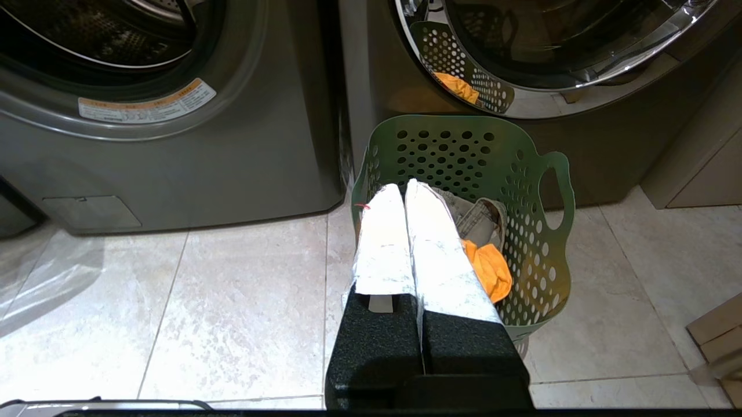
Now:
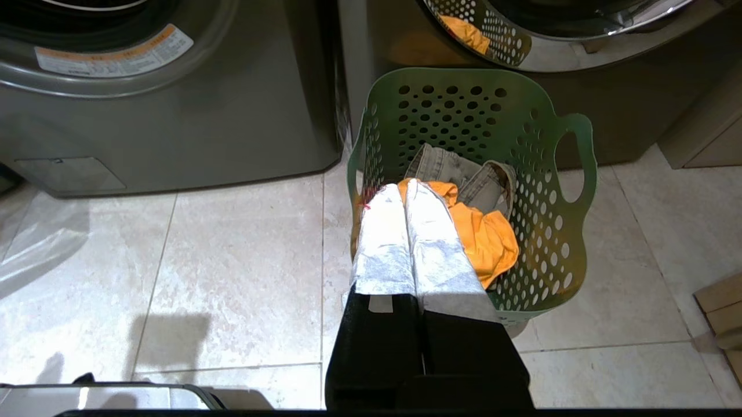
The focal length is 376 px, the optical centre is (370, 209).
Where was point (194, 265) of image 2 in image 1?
[201, 299]
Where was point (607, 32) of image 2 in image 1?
[576, 85]
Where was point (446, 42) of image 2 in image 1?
[439, 94]
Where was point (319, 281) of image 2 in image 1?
[322, 314]
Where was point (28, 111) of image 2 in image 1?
[63, 153]
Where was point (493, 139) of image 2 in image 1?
[484, 179]
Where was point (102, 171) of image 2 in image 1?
[121, 209]
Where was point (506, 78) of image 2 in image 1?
[493, 123]
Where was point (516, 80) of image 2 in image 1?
[502, 125]
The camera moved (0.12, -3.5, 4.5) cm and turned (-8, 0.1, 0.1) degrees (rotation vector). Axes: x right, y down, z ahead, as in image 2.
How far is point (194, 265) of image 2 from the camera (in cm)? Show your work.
Match in image 1: (201, 299)
Lens distortion: small
Corrected for the turn = (201, 299) rotated by (8, -0.1, -0.1) degrees = (204, 245)
Shift in y = 245 − 265 = -20 px
Pixels from centre = 245 − 209 = 36 px
Depth = (focal length × move down − pixels from centre × move ahead) ÷ shift = (376 × (-3.5) − 36 × 4.5) ÷ (-20) = (-1316 − 162) ÷ (-20) = -1478 ÷ (-20) = 73.9 cm
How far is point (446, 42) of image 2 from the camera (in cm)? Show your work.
Match in image 1: (439, 94)
Lens distortion: small
Corrected for the turn = (439, 94) rotated by (8, -0.1, -0.1) degrees = (442, 34)
Shift in y = 34 − 42 = -8 px, too small to triangulate
Depth ≈ 54.6 cm
